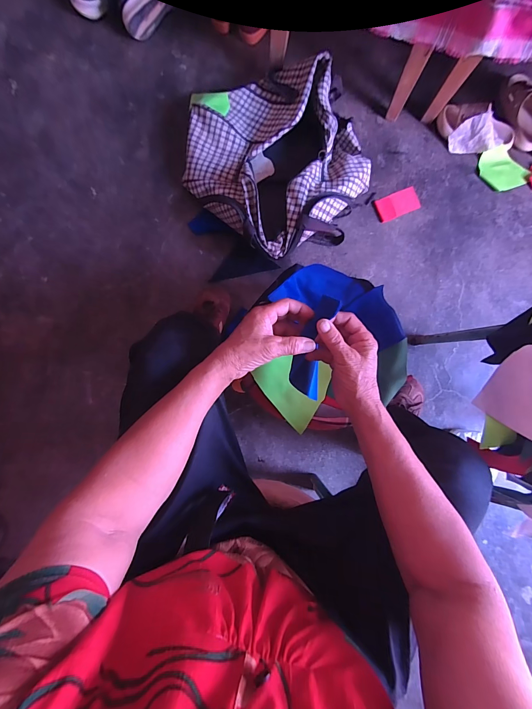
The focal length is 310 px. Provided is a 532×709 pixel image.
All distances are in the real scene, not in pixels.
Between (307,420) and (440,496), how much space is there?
0.22 metres

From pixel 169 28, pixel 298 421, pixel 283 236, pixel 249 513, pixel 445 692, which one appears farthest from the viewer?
pixel 169 28

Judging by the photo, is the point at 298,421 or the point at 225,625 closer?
the point at 225,625

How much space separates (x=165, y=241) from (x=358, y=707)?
2.867 feet

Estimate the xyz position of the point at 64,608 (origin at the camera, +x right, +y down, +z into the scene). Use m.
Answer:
(-0.135, 0.170, 0.211)

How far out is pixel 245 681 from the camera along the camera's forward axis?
213 mm

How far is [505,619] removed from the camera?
0.908ft

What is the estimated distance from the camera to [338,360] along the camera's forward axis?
0.37 meters

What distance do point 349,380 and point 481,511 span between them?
0.22m

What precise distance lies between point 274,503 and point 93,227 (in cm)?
79.0

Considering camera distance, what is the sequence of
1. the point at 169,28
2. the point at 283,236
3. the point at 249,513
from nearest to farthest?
the point at 249,513 → the point at 283,236 → the point at 169,28

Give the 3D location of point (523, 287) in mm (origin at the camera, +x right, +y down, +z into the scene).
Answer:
(723, -189, 881)

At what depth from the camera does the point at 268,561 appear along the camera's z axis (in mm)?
362

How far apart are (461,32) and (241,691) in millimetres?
1009

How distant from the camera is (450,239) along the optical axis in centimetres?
88.5

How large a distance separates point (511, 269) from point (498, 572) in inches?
31.91

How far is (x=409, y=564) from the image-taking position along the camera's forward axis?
330 millimetres

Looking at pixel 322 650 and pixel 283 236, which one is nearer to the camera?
pixel 322 650

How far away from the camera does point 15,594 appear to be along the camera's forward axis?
8.24 inches

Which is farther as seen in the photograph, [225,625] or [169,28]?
[169,28]

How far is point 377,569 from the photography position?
1.217ft

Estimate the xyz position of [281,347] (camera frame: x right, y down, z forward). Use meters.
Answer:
(0.018, -0.008, 0.363)

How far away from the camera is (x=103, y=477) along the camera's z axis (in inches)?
11.53
